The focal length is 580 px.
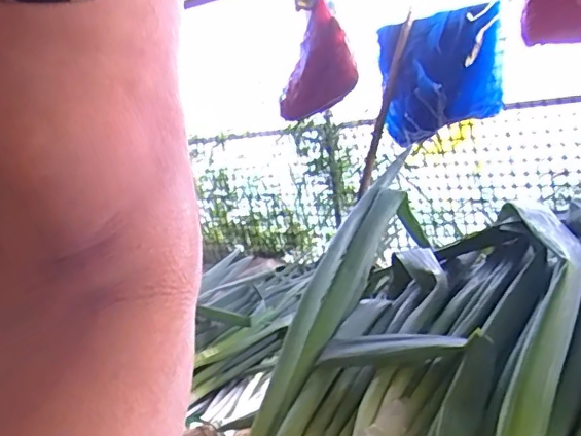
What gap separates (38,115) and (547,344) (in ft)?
1.14

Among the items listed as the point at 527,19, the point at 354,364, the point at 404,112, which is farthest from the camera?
the point at 404,112

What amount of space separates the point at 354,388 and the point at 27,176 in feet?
1.17

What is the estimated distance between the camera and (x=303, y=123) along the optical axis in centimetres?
195.3

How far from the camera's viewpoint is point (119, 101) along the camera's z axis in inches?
7.81

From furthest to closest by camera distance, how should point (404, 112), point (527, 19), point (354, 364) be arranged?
point (404, 112) > point (527, 19) > point (354, 364)

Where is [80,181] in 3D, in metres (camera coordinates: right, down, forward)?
(-0.070, -0.012, 0.196)

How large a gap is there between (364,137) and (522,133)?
47.7 cm

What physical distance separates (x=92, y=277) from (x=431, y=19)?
169.4cm

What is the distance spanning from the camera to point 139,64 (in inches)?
7.83

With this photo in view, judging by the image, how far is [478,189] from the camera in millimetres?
1706

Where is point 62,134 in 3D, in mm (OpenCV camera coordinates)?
(-73, -27, 188)

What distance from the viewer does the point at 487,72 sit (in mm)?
1460

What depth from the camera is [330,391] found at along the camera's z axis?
493 millimetres

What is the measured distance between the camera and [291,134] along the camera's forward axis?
78.48 inches

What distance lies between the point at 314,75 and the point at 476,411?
1528 millimetres

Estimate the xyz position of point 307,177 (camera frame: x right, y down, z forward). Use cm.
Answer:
(6.2, -14.2, 203.7)

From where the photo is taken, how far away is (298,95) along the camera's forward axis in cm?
184.9

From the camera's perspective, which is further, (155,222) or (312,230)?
(312,230)

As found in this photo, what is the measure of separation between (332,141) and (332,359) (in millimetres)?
1481

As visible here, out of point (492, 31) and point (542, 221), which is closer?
point (542, 221)

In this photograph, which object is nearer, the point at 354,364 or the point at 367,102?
the point at 354,364

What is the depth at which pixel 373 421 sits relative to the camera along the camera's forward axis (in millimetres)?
414
